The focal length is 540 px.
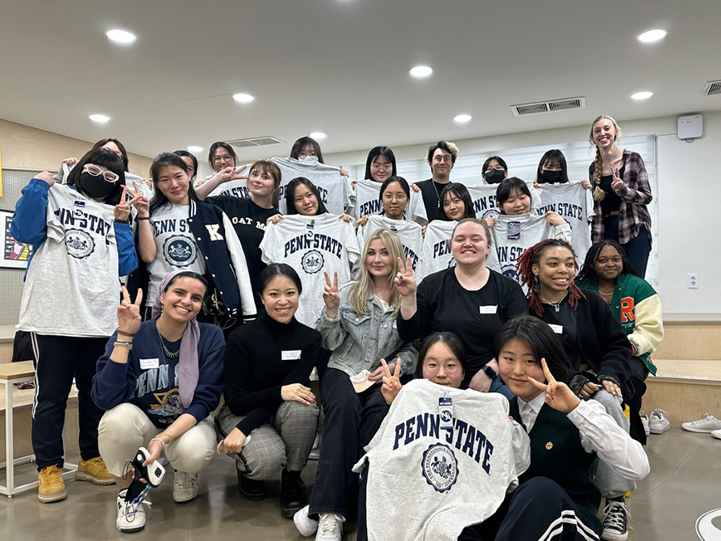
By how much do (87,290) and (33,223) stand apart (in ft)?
1.32

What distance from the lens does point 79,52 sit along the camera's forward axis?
4.81 metres

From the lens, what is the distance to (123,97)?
596 centimetres

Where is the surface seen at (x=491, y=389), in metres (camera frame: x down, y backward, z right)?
(0.51, -2.34, 0.56)

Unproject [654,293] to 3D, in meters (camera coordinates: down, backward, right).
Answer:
(0.13, -3.02, 1.63)

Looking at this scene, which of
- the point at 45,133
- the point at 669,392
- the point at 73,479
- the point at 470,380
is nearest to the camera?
the point at 470,380

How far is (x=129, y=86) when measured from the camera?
18.5 ft

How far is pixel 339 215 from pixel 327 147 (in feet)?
15.9

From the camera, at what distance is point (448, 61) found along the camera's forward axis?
5086 mm

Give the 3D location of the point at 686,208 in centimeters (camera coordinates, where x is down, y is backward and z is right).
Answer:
(-78, -681, 409)

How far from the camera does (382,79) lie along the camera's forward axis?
5492 millimetres

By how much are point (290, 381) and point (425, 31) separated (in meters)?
3.24

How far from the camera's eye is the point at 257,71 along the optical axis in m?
5.27

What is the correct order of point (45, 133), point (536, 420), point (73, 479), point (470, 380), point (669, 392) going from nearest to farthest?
point (536, 420) → point (470, 380) → point (73, 479) → point (669, 392) → point (45, 133)

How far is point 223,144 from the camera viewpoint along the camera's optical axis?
14.0 feet

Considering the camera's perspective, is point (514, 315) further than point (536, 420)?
Yes

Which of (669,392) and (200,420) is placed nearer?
(200,420)

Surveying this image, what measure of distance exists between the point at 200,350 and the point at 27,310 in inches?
34.5

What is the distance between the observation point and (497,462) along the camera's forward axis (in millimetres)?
1813

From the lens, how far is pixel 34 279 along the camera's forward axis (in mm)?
2672

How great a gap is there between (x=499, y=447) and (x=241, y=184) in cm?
304

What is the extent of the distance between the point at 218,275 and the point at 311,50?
2665mm

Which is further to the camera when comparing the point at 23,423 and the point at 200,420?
the point at 23,423
